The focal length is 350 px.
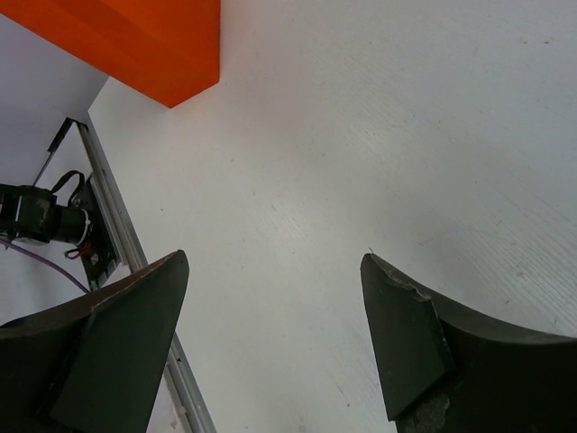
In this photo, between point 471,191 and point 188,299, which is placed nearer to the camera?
point 471,191

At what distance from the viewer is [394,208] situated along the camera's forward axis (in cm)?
32.8

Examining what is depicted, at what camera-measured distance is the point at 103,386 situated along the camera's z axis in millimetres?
82

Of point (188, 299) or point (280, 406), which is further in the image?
point (188, 299)

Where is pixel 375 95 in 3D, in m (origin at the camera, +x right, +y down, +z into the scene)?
(0.090, -0.131, 0.365)

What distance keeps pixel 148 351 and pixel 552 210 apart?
0.286m

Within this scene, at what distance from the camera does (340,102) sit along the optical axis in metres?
0.388

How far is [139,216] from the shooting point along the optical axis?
0.562 meters

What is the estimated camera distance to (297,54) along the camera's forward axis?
0.443 meters

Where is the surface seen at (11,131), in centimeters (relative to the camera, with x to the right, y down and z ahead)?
(-59.9, -19.5, 75.3)

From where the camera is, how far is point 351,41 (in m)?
0.398

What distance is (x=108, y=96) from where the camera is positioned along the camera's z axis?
0.721 meters

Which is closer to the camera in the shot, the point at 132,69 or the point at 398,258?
the point at 398,258

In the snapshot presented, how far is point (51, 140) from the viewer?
809 mm

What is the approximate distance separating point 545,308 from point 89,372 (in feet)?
0.937

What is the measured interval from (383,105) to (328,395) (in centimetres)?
28.7

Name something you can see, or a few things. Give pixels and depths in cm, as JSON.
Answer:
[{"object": "table", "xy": [275, 270], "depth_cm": 38.9}, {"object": "metal rail", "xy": [113, 225], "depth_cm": 60.9}]

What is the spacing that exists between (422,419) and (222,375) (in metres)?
0.357
